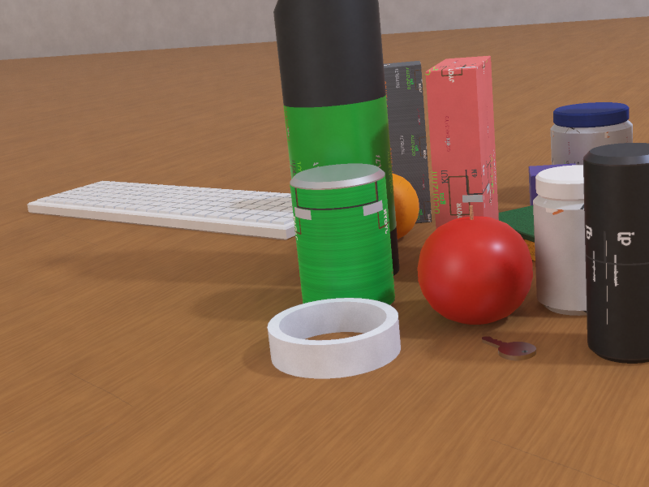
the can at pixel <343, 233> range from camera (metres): 0.703
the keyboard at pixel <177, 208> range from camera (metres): 1.094
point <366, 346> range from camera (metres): 0.623
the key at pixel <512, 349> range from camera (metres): 0.633
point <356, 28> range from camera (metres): 0.753
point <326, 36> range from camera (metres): 0.749
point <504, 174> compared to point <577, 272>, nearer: point <577, 272>
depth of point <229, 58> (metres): 3.735
